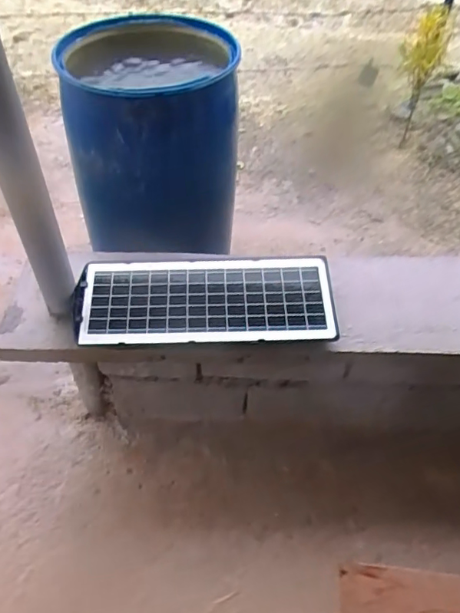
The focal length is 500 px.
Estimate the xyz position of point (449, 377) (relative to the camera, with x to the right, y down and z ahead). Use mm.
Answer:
(614, 198, 1438)

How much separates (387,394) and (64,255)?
3.226 ft

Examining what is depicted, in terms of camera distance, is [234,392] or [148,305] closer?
[148,305]

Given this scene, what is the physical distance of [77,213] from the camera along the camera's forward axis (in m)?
2.36

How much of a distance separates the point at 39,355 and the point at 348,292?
31.90 inches

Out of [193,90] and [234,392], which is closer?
[193,90]

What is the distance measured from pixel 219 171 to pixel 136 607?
3.969 feet

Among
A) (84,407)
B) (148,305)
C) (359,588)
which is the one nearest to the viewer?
(359,588)

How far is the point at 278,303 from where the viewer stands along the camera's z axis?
1.24 meters

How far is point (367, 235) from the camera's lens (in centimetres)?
241.3

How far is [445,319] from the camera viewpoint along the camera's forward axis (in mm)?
1275

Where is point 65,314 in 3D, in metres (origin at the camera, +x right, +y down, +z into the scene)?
(-0.417, 0.019, 1.246)

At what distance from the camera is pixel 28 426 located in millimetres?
1572

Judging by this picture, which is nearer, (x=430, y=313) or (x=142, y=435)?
(x=430, y=313)

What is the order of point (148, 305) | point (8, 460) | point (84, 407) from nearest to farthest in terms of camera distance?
1. point (148, 305)
2. point (8, 460)
3. point (84, 407)

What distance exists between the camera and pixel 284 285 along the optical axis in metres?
1.26

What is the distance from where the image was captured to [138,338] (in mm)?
1165

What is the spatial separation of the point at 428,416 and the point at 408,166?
1.65 m

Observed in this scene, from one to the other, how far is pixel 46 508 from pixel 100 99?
3.744 feet

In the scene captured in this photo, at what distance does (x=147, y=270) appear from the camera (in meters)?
1.26

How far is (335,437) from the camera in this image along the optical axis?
1487 millimetres

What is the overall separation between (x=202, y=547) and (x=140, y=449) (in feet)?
1.12

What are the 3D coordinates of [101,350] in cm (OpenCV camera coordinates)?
(-30.8, 10.5, 118.6)
